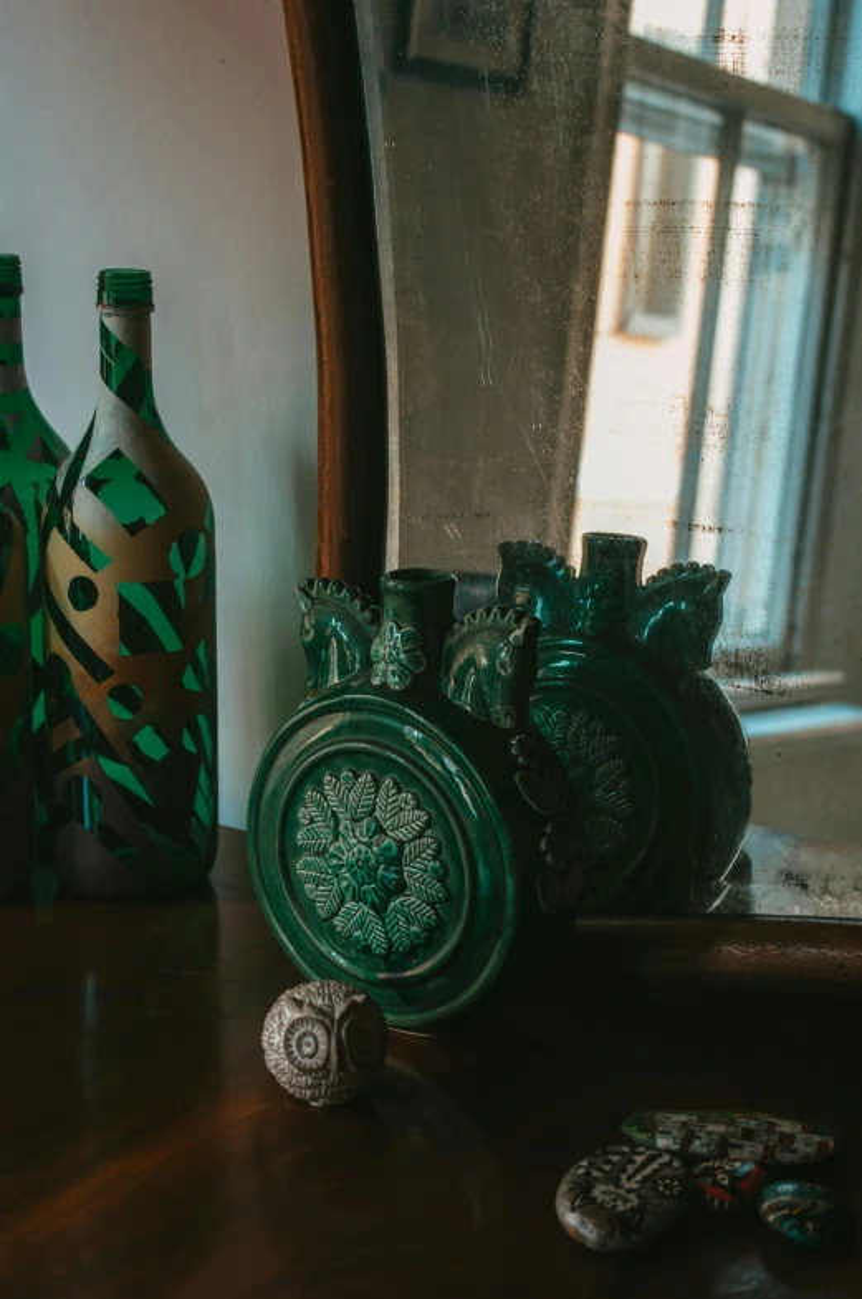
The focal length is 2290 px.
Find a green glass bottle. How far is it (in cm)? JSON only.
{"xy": [129, 632], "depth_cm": 117.5}
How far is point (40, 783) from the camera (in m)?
1.251
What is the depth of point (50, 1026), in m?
1.044
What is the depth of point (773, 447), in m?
1.033
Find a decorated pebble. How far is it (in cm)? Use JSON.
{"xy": [730, 1136], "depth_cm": 92.1}
